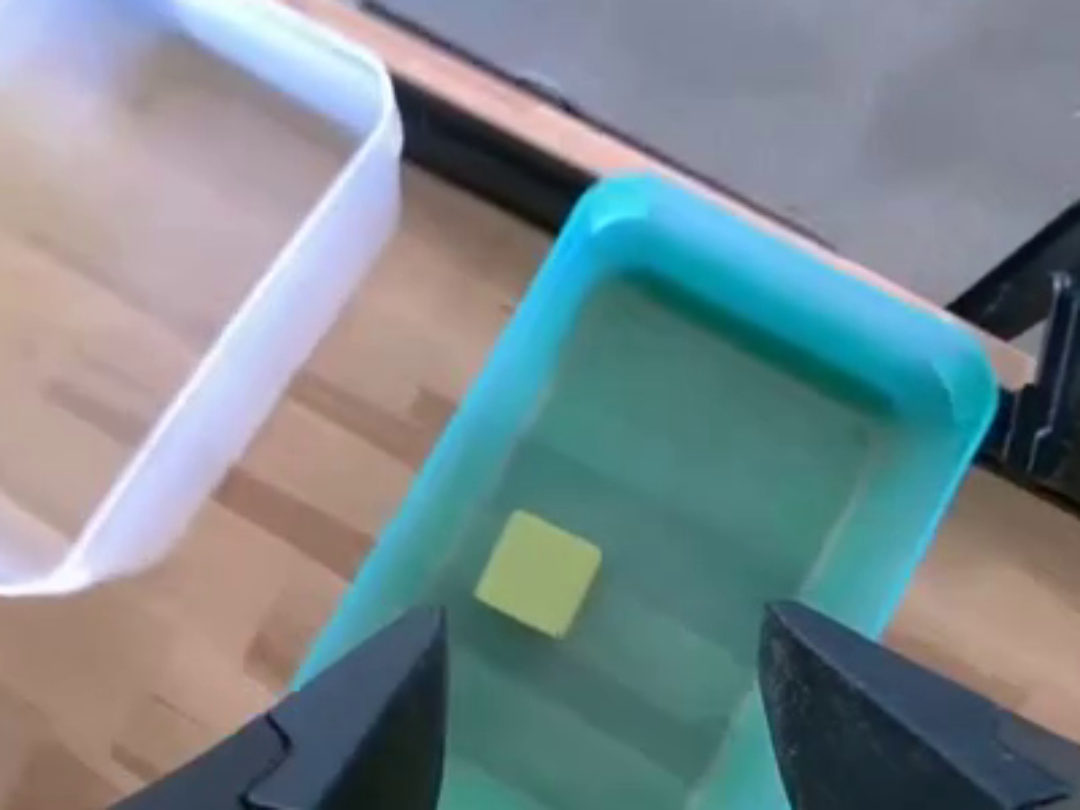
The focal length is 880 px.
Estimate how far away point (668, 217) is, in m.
0.260
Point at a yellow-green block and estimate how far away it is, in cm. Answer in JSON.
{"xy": [535, 573], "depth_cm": 26.6}
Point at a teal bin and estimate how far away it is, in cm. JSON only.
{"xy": [838, 379], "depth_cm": 29.6}
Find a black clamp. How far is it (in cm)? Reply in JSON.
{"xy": [1070, 309], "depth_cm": 27.9}
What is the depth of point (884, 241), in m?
1.158
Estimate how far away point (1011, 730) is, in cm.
7.0
